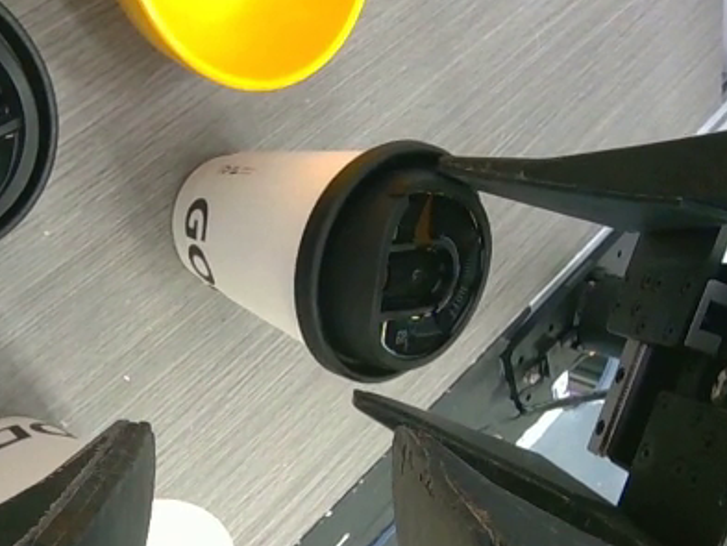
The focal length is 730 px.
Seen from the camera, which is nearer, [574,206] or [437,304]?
[574,206]

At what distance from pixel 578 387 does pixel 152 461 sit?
54.1 cm

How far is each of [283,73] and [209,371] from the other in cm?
15.4

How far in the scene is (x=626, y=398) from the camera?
0.26m

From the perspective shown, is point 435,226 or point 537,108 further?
point 537,108

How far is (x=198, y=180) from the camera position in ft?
1.04

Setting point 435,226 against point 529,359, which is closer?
point 435,226

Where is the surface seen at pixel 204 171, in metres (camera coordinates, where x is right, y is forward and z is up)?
(-0.070, 0.321, 0.045)

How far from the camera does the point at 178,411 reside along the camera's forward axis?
1.149ft

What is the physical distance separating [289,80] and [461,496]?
0.22 metres

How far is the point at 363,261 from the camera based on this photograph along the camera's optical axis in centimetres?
23.8

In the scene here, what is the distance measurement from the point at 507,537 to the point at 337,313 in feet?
0.54

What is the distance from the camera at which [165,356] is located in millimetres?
338

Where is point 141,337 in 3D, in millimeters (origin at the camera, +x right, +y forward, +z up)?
(-102, 326, -30)

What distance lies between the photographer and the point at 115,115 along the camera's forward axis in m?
0.30

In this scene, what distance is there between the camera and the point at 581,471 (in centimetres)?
70.0

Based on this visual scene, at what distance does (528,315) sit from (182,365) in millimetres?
304

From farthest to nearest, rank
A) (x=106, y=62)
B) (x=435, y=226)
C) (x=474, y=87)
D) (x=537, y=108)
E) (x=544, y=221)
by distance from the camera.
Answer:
(x=544, y=221) → (x=537, y=108) → (x=474, y=87) → (x=106, y=62) → (x=435, y=226)

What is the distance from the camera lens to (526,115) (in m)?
0.50

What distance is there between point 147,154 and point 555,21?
0.31 m

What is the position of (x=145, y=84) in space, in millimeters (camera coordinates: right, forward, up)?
(-91, 303, 79)

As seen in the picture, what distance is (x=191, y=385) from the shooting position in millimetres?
353

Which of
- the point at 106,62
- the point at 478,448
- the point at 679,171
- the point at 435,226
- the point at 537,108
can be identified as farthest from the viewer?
the point at 537,108
